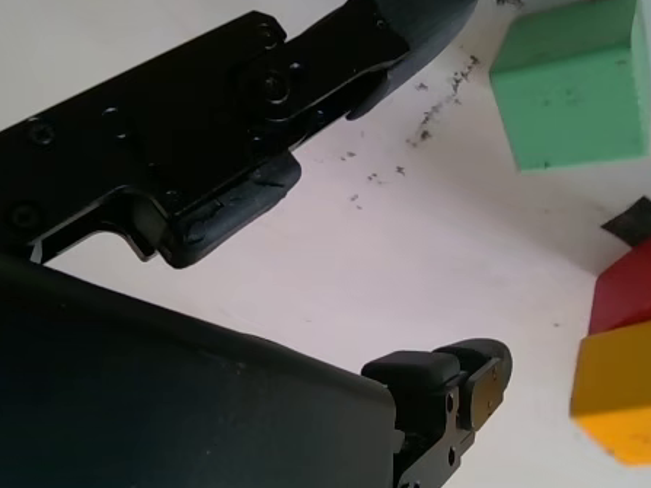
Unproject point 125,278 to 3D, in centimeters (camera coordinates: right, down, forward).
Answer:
(-19.2, 3.4, 55.9)

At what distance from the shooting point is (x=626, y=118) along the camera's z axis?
7.79 inches

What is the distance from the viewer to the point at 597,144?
0.21 metres

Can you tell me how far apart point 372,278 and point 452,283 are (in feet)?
0.19

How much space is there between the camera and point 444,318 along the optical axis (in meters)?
0.40

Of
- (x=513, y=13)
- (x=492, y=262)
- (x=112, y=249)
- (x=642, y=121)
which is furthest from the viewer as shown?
(x=112, y=249)

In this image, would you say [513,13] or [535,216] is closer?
[513,13]

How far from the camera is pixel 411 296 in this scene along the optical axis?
0.40m

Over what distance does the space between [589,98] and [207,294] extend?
38.2 centimetres

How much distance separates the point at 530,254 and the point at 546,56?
14.9 cm

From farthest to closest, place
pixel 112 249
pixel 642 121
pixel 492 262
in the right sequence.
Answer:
pixel 112 249 → pixel 492 262 → pixel 642 121

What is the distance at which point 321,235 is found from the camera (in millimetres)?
390

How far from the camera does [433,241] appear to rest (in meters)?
0.35

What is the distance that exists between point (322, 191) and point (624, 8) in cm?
19.8

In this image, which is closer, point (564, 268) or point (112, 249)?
point (564, 268)

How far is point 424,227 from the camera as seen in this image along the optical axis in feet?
1.14

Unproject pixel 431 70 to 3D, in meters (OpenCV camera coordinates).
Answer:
(0.051, -0.082, 0.270)

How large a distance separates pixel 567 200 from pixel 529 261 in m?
0.05

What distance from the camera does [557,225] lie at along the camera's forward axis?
30.3 centimetres

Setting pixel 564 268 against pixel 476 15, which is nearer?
pixel 476 15

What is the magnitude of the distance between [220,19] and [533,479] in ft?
1.49

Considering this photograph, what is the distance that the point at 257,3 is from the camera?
28.6cm

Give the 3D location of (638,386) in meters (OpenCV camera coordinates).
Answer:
(0.131, 0.060, 0.233)
